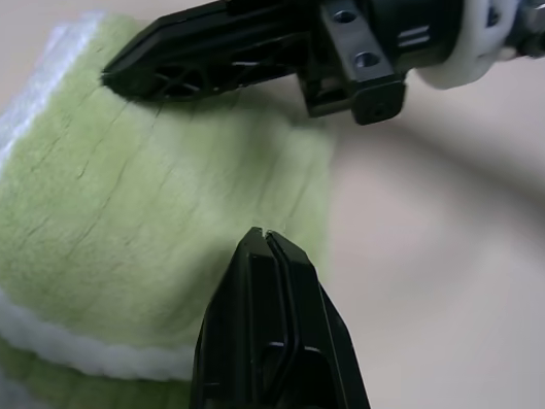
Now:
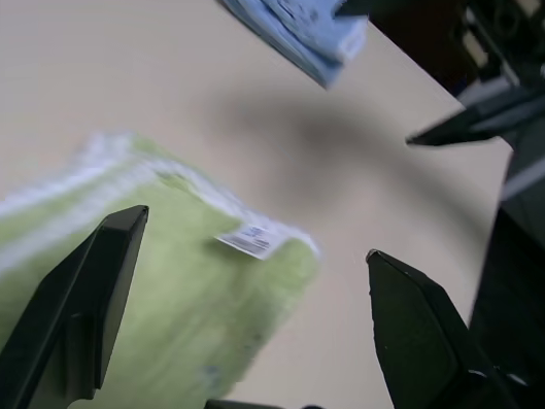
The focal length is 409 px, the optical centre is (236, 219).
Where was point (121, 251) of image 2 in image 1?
on the gripper
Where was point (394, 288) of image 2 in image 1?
on the gripper
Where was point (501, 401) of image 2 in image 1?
on the gripper
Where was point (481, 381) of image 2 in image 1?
on the gripper
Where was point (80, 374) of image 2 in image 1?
on the gripper
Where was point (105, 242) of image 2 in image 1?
on the gripper
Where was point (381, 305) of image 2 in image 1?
on the gripper
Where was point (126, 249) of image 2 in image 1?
on the gripper
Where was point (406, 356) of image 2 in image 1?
on the gripper
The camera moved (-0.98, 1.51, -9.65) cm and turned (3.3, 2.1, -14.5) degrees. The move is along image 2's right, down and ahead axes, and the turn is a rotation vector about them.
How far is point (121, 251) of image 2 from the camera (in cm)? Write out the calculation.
Match in image 1: it moves with the camera, so can't triangulate
Estimated depth ≈ 9.2 cm
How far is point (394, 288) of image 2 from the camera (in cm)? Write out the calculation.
Match in image 1: it moves with the camera, so can't triangulate
Estimated depth ≈ 10.8 cm
